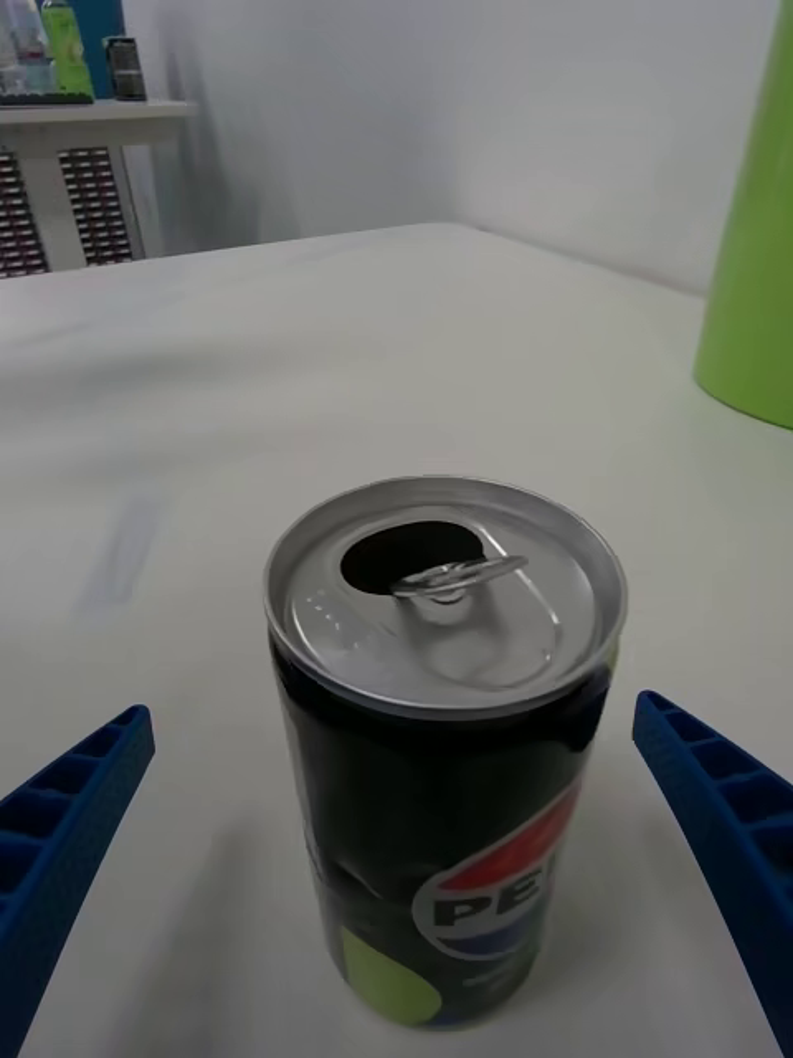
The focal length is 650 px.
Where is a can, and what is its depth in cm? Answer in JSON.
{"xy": [445, 691], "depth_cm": 7.8}
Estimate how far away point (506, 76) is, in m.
0.678
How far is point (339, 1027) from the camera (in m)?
0.134
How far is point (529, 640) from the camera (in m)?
0.085
